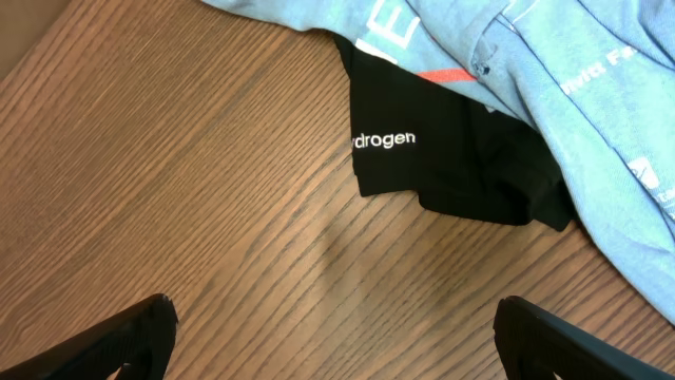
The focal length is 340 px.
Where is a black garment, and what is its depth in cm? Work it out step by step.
Position in the image: (450, 151)
Endpoints: (352, 116), (570, 219)
Apparent size = sqrt((570 - 352)^2 + (219 - 116)^2) = 241 px
Physical size ≈ 14.7 cm
Depth = focal length * physical size / apparent size = 340 * 14.7 / 241 = 20.7 cm
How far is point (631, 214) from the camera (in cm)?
19.0
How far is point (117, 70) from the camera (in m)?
0.274
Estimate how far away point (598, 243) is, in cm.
19.4
